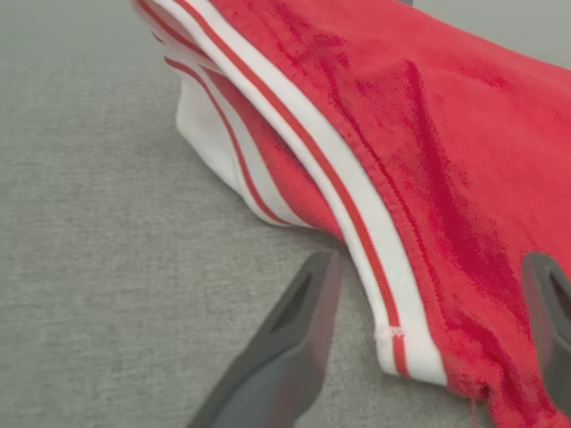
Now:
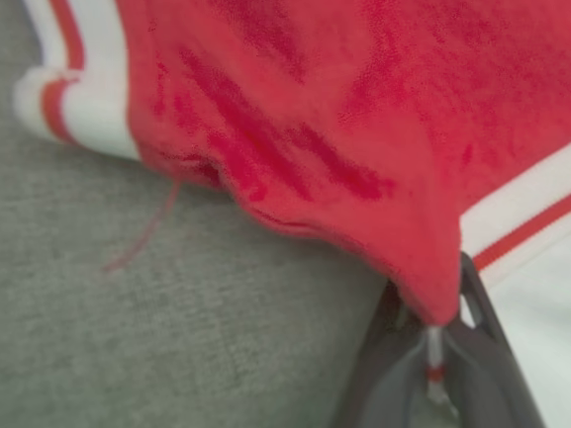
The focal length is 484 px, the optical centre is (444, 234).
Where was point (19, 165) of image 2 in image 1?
[363, 395]
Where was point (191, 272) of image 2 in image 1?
out of view
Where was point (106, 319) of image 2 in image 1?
out of view
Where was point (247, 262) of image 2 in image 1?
out of view
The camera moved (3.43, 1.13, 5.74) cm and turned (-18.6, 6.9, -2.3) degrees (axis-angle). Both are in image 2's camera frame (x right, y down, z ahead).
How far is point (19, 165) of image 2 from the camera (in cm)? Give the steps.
Same point in image 1: (363, 395)
Lens distortion: too large to triangulate
Depth by eye ≈ 8.3 cm
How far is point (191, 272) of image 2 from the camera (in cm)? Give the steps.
Same point in image 1: out of view, so can't triangulate
Depth by eye ≈ 8.7 cm
